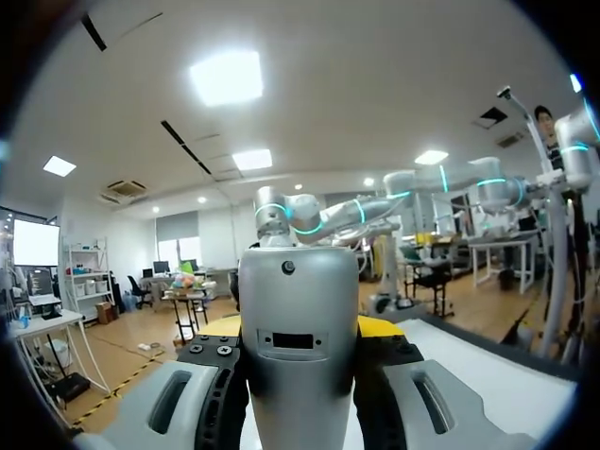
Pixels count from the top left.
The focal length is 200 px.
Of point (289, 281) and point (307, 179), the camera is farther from point (307, 179).
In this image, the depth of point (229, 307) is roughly 3.92 metres.
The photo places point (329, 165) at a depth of 3.91 metres.
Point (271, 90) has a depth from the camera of 1.68 metres.
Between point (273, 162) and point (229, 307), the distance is 3.15 metres.
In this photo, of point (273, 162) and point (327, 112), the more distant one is point (273, 162).
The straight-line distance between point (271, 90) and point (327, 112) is 0.80 metres.
